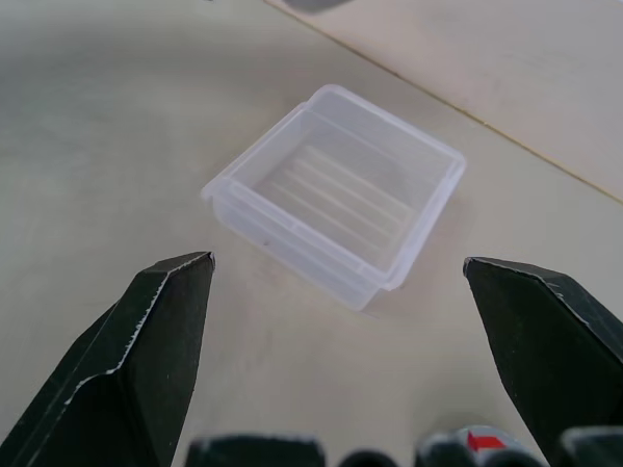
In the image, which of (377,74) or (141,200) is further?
(377,74)

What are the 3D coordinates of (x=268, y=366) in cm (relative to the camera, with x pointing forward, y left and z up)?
(18.7, 1.9, -6.0)

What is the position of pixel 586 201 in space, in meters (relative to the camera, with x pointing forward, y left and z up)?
(0.297, -0.199, 0.023)

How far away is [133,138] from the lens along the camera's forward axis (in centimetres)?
24.2

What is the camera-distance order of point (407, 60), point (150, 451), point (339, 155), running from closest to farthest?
point (150, 451) < point (339, 155) < point (407, 60)

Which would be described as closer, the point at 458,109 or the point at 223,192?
the point at 223,192

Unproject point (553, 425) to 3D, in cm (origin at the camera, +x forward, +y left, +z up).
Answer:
(7.2, -4.2, -3.3)

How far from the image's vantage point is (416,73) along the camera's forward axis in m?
0.344

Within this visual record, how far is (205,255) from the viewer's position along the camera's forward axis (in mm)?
100

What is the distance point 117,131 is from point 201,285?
0.619 feet

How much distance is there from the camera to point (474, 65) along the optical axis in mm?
371

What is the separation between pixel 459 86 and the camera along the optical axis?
34.6cm

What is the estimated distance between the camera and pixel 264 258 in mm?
217

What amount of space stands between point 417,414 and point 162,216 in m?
0.158

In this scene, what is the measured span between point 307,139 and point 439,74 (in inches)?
6.16

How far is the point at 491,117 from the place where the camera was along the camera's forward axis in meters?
0.330

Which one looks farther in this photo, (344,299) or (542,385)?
(344,299)

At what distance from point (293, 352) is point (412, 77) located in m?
0.253

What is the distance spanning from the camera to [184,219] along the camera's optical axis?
0.219m

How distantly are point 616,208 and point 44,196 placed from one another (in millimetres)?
372

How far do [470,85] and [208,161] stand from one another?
0.239 meters

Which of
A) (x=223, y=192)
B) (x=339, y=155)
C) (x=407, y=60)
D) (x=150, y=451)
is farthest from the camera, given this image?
(x=407, y=60)

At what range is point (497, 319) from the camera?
8.9 cm
